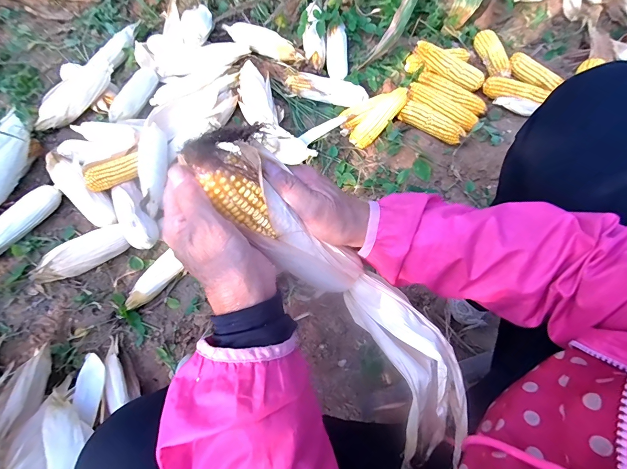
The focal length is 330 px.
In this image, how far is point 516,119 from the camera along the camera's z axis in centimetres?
81.5

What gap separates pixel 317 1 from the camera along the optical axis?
0.97 metres

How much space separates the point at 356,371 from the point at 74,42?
45.54 inches

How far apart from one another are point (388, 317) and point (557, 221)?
0.17 meters

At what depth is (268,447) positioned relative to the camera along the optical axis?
218 millimetres

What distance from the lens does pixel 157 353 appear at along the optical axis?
2.151 feet

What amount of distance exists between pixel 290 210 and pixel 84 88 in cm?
83.6

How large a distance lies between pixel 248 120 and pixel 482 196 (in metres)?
0.56

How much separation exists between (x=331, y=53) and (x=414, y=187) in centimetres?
41.7

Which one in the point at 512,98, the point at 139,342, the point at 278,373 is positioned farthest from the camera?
the point at 512,98

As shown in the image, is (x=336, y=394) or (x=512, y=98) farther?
(x=512, y=98)

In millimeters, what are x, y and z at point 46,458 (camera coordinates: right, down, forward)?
(-405, 341, 507)

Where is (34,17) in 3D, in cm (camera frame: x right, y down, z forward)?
(-83.0, -64.9, 99.5)

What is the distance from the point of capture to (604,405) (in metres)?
0.18

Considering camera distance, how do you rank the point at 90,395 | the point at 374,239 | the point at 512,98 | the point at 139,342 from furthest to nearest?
the point at 512,98 > the point at 139,342 > the point at 90,395 > the point at 374,239

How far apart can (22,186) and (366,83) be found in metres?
0.86

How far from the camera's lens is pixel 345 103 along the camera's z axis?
2.725 feet

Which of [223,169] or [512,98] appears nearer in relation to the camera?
[223,169]

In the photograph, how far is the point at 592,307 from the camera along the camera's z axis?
0.875 feet

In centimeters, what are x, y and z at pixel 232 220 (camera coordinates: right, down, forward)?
(-6.6, -1.1, 27.4)

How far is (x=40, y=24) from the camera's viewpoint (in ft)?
3.25

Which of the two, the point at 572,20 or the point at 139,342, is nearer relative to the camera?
the point at 139,342

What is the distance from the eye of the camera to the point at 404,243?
300 mm
